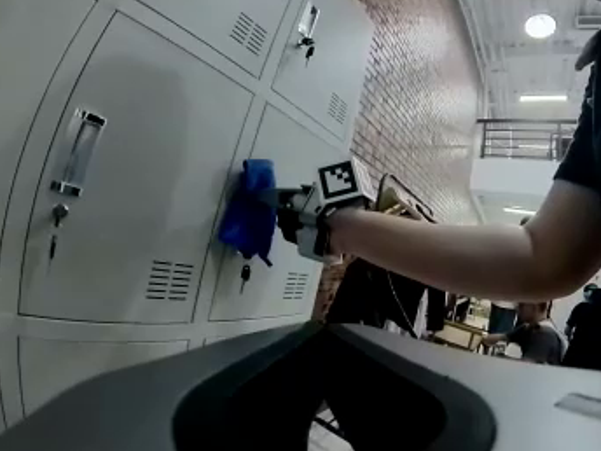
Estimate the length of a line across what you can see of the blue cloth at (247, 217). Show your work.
Physical span ≈ 16.7 cm
Edges: (244, 255), (254, 159)
Span in pixels = √((254 - 244)² + (255 - 159)²) = 97 px
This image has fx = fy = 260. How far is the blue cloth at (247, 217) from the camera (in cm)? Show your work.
Depth = focal length × physical span / span in pixels = 260 × 16.7 / 97 = 44.8 cm
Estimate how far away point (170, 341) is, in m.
0.367
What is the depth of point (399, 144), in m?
2.066
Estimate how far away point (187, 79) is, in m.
0.368
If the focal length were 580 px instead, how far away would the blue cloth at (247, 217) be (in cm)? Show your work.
Depth = focal length × physical span / span in pixels = 580 × 16.7 / 97 = 99.9 cm
